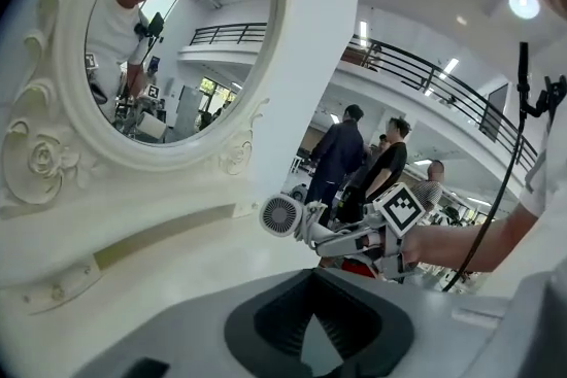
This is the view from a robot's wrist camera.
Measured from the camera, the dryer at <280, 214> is 26.9 centimeters away.
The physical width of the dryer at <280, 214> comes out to 7.0 centimeters.
